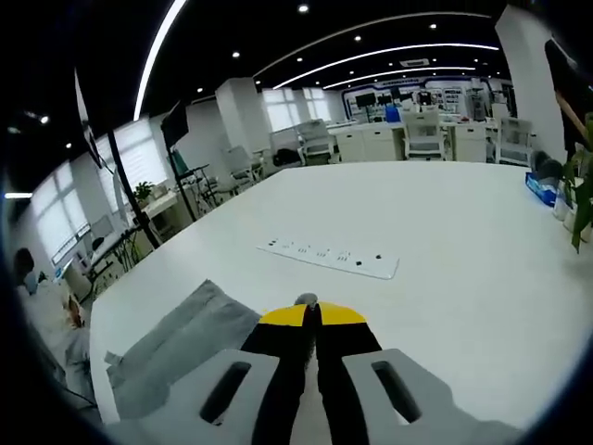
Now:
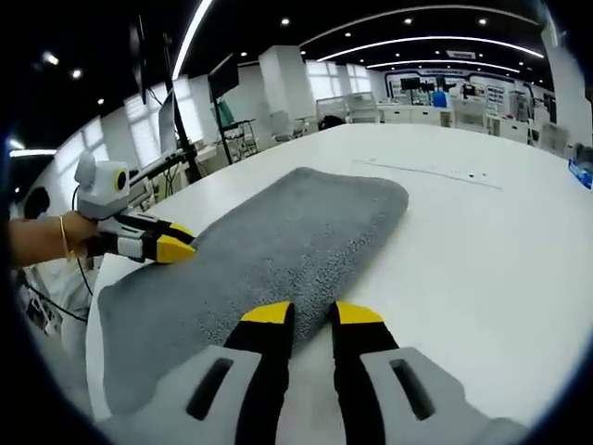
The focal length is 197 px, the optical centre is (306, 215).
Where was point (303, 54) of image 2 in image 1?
[258, 84]
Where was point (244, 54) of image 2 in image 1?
[200, 90]
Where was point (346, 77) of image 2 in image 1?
[304, 101]
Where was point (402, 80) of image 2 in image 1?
[357, 97]
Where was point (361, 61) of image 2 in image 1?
[317, 83]
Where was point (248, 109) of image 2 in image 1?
[209, 147]
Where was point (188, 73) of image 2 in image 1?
[149, 112]
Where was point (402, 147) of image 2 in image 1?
[312, 216]
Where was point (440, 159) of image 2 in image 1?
[341, 234]
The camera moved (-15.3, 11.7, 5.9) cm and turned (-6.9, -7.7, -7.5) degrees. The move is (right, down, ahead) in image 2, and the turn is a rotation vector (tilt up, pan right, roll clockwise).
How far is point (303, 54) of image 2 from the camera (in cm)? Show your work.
Match in image 1: (258, 84)
Lens distortion: too large to triangulate
Depth by eye ≈ 411.7 cm
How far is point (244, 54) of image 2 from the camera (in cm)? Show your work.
Match in image 1: (200, 90)
Lens distortion: too large to triangulate
Depth by eye ≈ 328.7 cm
